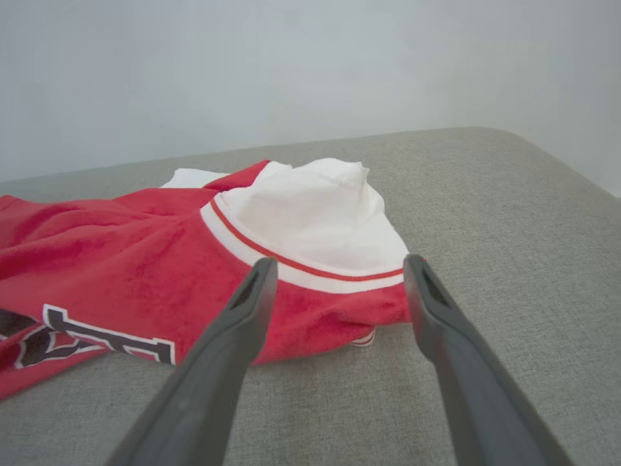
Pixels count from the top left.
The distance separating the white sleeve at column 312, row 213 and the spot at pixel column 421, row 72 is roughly 49.0 centimetres.
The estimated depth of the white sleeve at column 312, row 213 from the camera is 19.3 centimetres.
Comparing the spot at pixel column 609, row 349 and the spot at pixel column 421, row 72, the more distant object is the spot at pixel column 421, row 72.
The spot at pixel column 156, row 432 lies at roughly 5.7 centimetres from the camera.
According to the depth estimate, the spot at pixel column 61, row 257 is 21.9 centimetres from the camera.
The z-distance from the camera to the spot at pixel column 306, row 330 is 16.1 centimetres.
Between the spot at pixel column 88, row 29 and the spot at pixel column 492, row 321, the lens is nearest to the spot at pixel column 492, row 321.
